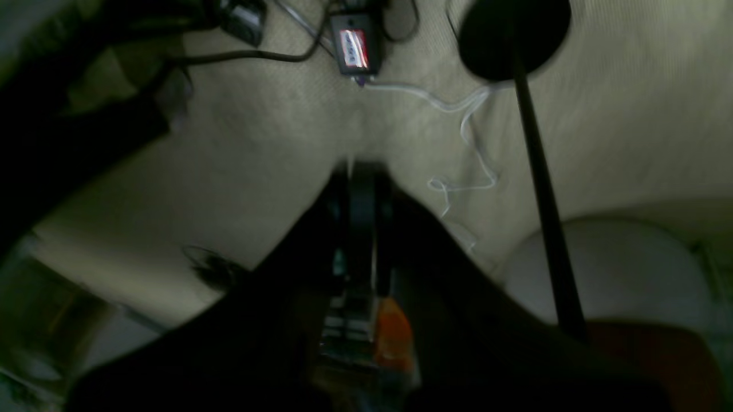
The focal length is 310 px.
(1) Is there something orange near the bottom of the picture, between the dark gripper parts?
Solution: Yes, a bit of orange shows between the dark gripper parts.
(2) What's the distance from my viewpoint to point [236, 186]? Measure in inches.
Solution: 50.7 in
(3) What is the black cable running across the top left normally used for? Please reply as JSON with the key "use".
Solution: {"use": "carrying electrical power or signals"}
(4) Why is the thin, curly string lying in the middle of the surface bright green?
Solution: It's whitish, not green.
